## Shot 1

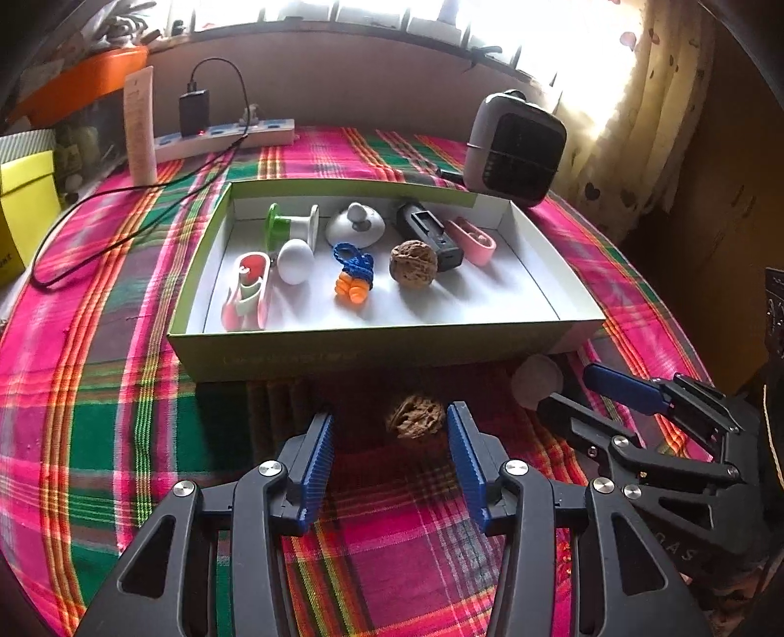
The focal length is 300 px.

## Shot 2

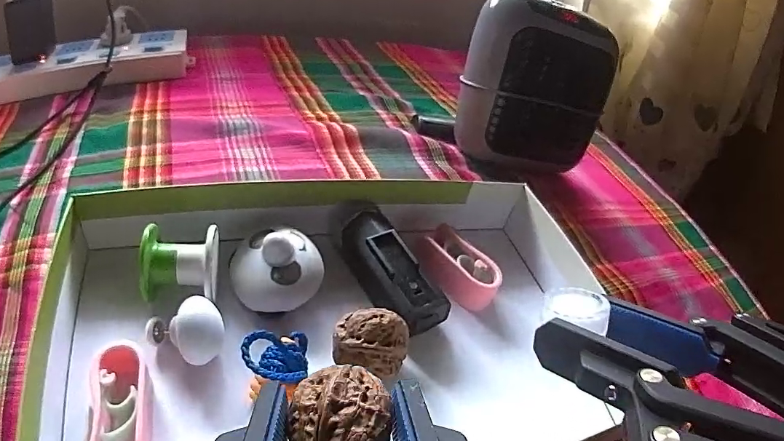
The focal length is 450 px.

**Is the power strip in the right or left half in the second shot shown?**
left

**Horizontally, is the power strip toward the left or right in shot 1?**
left

